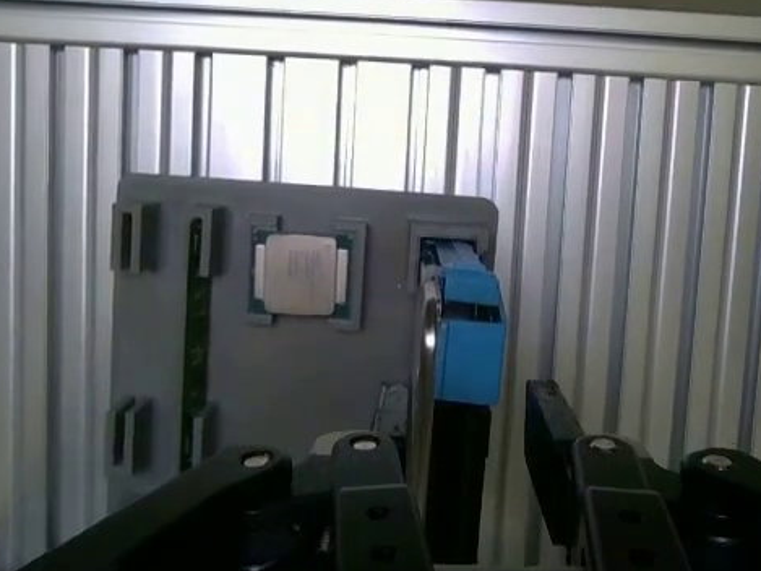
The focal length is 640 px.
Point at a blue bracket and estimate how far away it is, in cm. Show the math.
Position in the image: (472, 333)
Edges: (440, 324), (505, 320)
Apparent size = √((505 − 440)² + (324 − 320)²) = 65 px
Physical size ≈ 2.1 cm
Depth = focal length × physical size / apparent size = 640 × 2.1 / 65 = 20.7 cm
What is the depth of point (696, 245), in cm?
36.4
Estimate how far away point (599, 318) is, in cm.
36.2
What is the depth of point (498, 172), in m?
0.355
